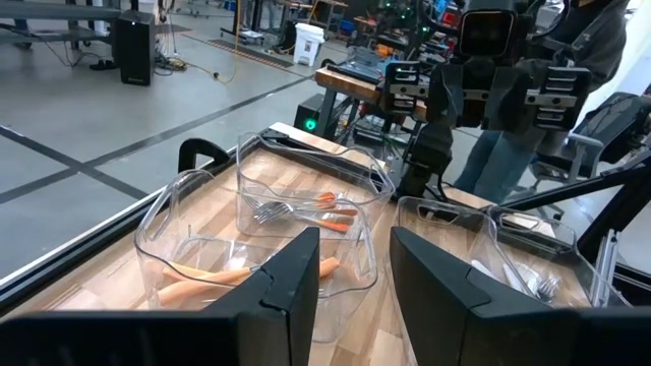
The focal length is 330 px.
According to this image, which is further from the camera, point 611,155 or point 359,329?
point 611,155

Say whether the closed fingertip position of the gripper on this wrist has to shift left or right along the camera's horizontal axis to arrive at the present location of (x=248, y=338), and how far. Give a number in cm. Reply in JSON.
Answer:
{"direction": "left", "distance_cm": 1.9}

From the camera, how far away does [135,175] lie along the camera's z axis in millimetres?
1962

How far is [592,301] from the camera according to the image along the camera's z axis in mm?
591

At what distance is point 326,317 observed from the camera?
420 millimetres

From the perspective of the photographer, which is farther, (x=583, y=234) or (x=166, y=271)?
(x=583, y=234)

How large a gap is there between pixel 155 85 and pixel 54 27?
1.148m

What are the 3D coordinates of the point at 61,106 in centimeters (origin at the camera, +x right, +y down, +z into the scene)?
(-198.3, -59.2, 242.7)

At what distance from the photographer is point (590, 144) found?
7.661 feet

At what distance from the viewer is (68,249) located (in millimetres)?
395

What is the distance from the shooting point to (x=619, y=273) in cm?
67.1

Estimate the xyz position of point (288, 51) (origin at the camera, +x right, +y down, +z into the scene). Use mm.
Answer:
(-653, -2238, 5471)

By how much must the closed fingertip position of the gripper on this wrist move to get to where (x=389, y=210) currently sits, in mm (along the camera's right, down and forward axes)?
(117, 33, 571)

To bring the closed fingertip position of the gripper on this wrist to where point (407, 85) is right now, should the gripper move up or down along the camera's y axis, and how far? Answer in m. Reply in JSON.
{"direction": "up", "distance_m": 0.129}

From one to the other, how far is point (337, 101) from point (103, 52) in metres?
2.966

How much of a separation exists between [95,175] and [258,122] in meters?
1.498

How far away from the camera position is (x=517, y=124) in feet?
1.025

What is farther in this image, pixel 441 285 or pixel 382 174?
pixel 382 174

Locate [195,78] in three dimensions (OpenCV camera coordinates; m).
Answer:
(-1.460, -1.185, 3.633)

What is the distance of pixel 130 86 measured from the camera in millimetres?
3047

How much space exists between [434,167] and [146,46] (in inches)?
126.32

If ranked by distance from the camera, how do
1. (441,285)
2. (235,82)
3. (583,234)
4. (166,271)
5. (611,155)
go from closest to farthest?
(441,285) → (166,271) → (583,234) → (611,155) → (235,82)

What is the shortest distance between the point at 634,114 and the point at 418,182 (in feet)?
8.452

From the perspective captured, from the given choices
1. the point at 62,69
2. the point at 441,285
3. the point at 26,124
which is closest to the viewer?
the point at 441,285

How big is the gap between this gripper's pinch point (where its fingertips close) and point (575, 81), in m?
0.313

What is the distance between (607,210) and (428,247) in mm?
723

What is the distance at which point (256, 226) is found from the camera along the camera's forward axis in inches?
21.08
